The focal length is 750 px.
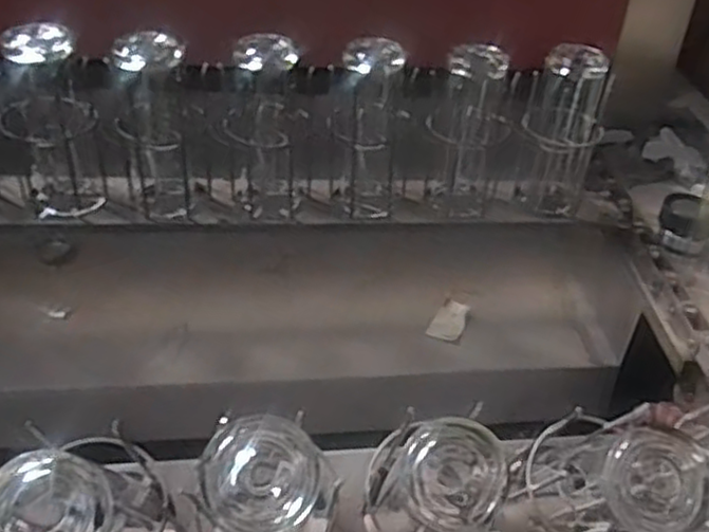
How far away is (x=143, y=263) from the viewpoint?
110.6 cm

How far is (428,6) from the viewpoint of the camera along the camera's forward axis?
4.101 feet

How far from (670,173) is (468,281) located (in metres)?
0.372

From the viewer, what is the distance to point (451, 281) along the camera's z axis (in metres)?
1.081

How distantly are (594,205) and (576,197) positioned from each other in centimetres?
2.5

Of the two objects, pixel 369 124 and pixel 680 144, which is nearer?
pixel 369 124

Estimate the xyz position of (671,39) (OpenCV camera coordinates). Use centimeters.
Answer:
(50.5, -36.1, 116.8)

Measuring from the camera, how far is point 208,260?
3.660 ft

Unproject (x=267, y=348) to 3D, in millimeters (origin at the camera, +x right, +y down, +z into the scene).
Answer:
(-111, 107, 989)

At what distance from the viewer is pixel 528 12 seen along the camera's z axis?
1215 millimetres

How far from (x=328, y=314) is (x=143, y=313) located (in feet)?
0.810

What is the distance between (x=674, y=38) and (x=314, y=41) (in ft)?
1.901

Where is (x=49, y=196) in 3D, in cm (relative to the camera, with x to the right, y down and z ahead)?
(-34.6, -7.9, 89.7)

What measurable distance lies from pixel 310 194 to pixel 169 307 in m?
0.285

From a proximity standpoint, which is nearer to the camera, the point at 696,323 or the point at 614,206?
the point at 696,323

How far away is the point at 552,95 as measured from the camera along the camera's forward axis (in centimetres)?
87.3

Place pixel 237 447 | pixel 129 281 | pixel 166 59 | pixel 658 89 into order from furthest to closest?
1. pixel 658 89
2. pixel 129 281
3. pixel 166 59
4. pixel 237 447

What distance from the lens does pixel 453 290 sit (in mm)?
1072

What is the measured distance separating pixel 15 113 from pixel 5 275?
0.313 metres

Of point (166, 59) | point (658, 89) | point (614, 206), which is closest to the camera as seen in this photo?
point (166, 59)

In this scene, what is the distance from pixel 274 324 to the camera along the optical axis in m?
1.036

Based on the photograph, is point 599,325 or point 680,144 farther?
point 680,144

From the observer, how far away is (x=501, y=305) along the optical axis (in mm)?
1067
